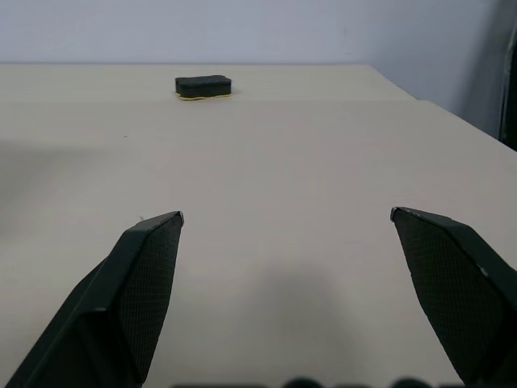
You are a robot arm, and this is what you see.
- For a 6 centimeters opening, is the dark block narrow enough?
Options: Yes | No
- Yes
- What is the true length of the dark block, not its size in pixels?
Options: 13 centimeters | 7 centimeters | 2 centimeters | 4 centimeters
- 7 centimeters
